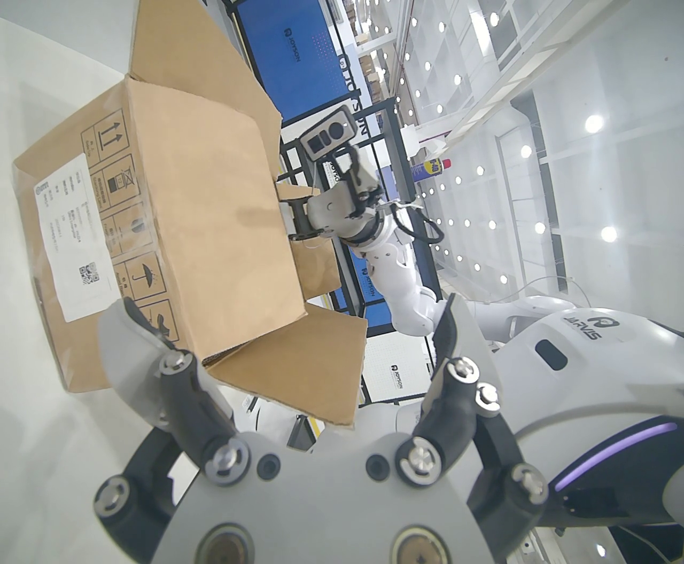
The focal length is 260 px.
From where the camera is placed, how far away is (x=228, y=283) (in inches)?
8.93

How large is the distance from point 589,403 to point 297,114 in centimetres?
346.8

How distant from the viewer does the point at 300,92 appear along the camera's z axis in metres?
2.827

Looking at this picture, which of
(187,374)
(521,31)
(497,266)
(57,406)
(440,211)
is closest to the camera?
(187,374)

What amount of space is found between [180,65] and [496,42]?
5.678 metres

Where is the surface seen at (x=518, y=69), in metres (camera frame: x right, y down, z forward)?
(2.800, -3.187, 3.429)

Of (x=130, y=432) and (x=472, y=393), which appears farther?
(x=130, y=432)

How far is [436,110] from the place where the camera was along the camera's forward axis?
206.57 inches

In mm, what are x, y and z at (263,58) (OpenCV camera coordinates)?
(-723, -2597, 2772)

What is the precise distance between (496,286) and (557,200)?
2128 millimetres

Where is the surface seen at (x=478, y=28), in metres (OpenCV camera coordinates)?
(2.390, -4.068, 3.653)

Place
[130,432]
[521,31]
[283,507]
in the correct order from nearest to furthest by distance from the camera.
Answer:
[283,507] < [130,432] < [521,31]

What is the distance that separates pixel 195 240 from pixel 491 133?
6.322 metres

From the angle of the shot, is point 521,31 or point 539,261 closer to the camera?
point 521,31

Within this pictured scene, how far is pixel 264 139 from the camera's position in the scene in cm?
40.6

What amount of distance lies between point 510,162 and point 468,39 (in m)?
2.218

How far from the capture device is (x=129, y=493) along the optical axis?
0.057m

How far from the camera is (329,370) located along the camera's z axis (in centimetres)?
25.1

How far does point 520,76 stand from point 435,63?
1907 millimetres

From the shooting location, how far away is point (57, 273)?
20.7cm

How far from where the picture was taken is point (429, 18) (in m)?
4.331

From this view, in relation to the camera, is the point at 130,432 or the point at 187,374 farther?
the point at 130,432

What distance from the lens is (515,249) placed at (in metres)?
5.051
